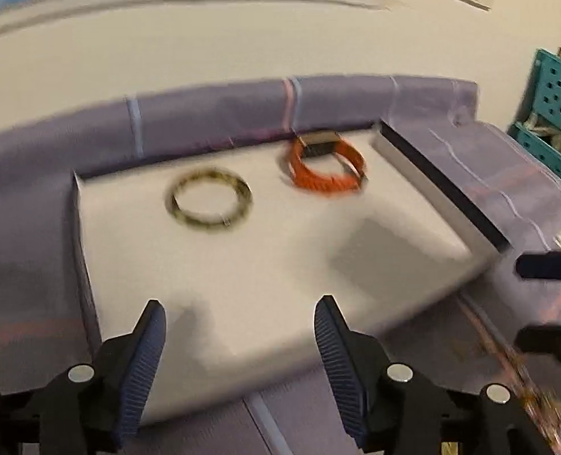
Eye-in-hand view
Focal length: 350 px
What distance separates the spot at column 524, row 181 from the camera? Round it. About 38 cm
What distance separates the spot at column 372, row 242 from the camera? Round it. About 26 cm
What distance separates the spot at column 79, row 376 from the camera? Round it. About 7 cm
What distance separates the spot at column 472, row 10 from the camera? Round it. About 43 cm
What distance separates the spot at column 117, row 68 from the camera? Round it. About 27 cm
What distance separates the spot at column 508, row 126 from the camera? Round it. About 76 cm
Is the spot at column 340, row 425 more than 30 cm from where the picture was taken? Return a boolean. False
